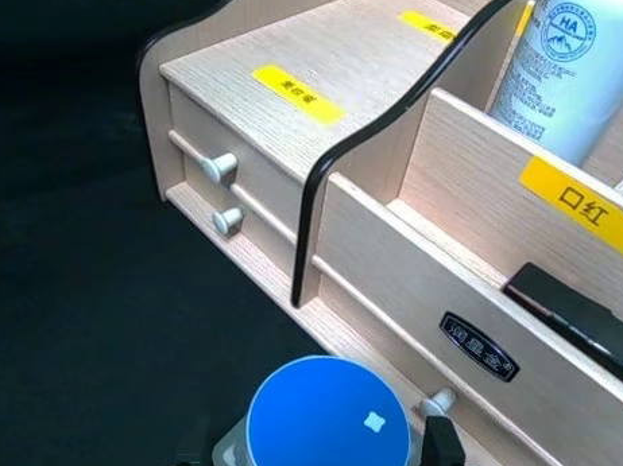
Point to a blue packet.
This photo doesn't show any blue packet.
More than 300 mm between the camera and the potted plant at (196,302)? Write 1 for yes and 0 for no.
I can't tell, because I don't see any potted plant.
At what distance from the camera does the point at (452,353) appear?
194 mm.
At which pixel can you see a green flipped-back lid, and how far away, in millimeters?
I don't see the green flipped-back lid anywhere in the frame.
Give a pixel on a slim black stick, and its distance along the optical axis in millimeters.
(607,345), 190 mm
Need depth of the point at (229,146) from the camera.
242 mm.
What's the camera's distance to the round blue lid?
169 mm.
